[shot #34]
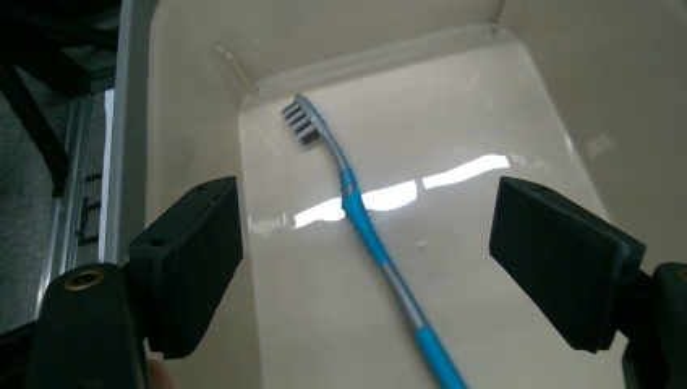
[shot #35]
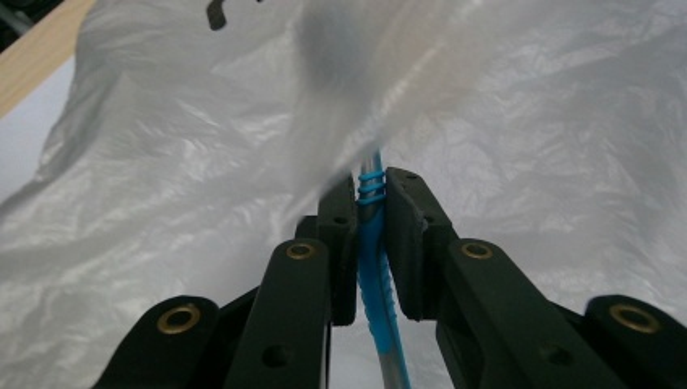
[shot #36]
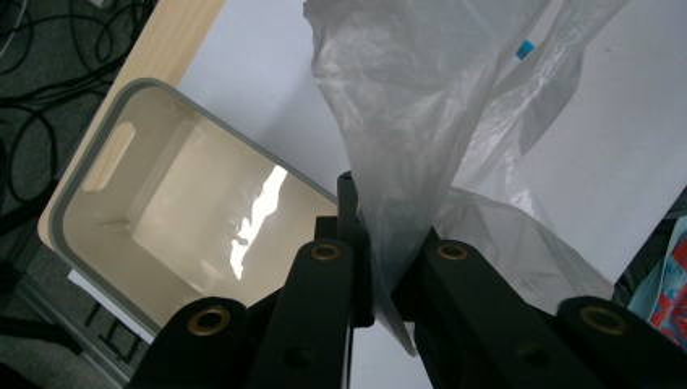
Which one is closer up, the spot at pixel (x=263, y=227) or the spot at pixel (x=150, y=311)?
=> spot at pixel (x=150, y=311)
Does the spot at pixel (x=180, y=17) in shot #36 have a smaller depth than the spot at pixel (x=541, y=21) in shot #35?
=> nope
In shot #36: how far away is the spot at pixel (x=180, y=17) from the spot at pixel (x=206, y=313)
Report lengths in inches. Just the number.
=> 18.6
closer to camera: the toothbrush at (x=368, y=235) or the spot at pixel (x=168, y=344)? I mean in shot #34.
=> spot at pixel (x=168, y=344)
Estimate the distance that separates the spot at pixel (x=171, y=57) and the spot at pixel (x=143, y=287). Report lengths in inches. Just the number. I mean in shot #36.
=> 10.8
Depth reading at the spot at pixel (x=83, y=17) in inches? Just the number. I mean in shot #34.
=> 39.5
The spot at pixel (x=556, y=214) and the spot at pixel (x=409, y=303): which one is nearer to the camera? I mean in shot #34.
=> spot at pixel (x=556, y=214)
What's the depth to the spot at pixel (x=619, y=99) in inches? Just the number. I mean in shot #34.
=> 5.6
